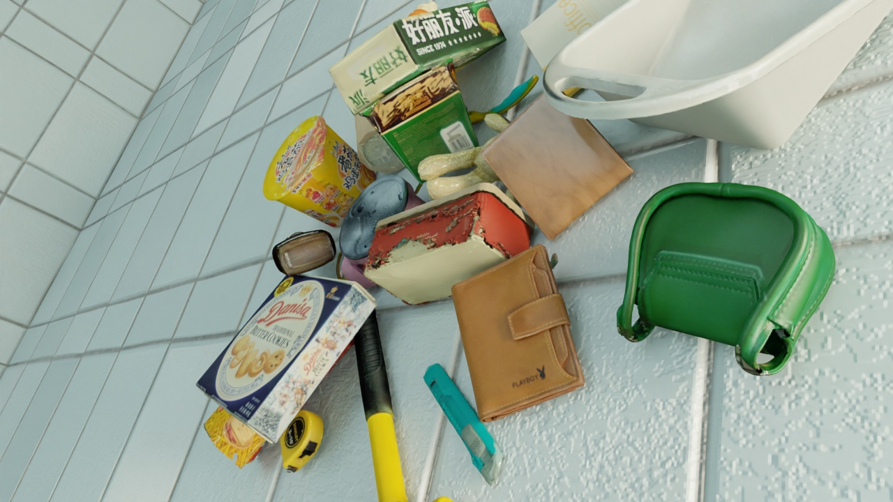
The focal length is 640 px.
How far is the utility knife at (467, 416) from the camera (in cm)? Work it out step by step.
Edge pixels: (432, 364), (498, 477)
Physical span across the view ≈ 11.9 cm
Span in pixels = sqrt((498 - 432)^2 + (477 - 364)^2) = 131 px
Depth = focal length * physical span / span in pixels = 640 * 11.9 / 131 = 58.1 cm
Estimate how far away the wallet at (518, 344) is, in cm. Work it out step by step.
Edge pixels: (500, 263), (537, 404)
Physical span across the view ≈ 12.8 cm
Span in pixels = sqrt((537 - 500)^2 + (404 - 263)^2) = 146 px
Depth = focal length * physical span / span in pixels = 640 * 12.8 / 146 = 56.1 cm
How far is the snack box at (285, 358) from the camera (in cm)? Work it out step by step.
Edge pixels: (355, 282), (246, 425)
Physical span across the view ≈ 20.7 cm
Span in pixels = sqrt((355 - 246)^2 + (425 - 282)^2) = 180 px
Depth = focal length * physical span / span in pixels = 640 * 20.7 / 180 = 73.6 cm
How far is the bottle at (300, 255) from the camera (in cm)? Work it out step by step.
Edge pixels: (274, 262), (334, 241)
Physical span across the view ≈ 8.6 cm
Span in pixels = sqrt((334 - 274)^2 + (262 - 241)^2) = 64 px
Depth = focal length * physical span / span in pixels = 640 * 8.6 / 64 = 86.0 cm
